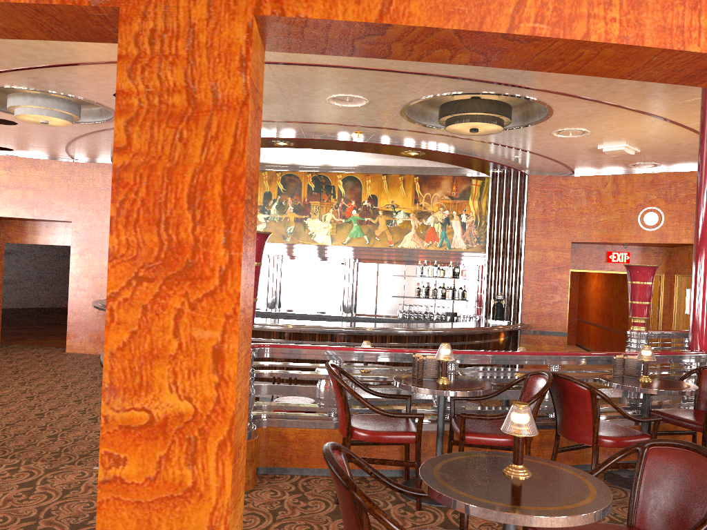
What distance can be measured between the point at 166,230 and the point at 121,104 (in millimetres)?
339

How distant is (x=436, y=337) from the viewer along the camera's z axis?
343 inches

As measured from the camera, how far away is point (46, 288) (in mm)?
21381

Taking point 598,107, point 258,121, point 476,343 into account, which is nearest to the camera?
point 258,121

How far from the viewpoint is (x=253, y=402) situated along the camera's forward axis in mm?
3876

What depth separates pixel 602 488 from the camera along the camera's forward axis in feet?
6.73

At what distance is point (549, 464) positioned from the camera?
7.54 ft

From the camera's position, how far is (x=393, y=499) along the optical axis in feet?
12.4

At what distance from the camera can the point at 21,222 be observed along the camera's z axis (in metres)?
12.0

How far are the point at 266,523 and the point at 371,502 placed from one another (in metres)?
1.79

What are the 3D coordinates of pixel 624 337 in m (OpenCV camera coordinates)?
(5.67, 1.33, 12.81)

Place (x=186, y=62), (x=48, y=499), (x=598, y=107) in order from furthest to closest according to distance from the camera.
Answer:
(x=598, y=107), (x=48, y=499), (x=186, y=62)

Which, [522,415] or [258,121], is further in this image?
[522,415]

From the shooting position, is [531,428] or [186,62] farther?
[531,428]

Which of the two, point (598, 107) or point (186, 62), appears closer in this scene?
point (186, 62)

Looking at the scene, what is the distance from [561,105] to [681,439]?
340 cm

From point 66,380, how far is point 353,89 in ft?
19.8

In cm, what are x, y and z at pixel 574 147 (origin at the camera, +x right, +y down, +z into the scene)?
(299, -171, 827)

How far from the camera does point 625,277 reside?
13.0m

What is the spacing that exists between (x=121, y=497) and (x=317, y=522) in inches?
80.8

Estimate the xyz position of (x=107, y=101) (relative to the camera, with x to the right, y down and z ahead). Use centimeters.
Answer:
(-283, -198, 703)

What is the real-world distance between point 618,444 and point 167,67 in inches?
136

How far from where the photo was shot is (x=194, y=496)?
1.57 meters
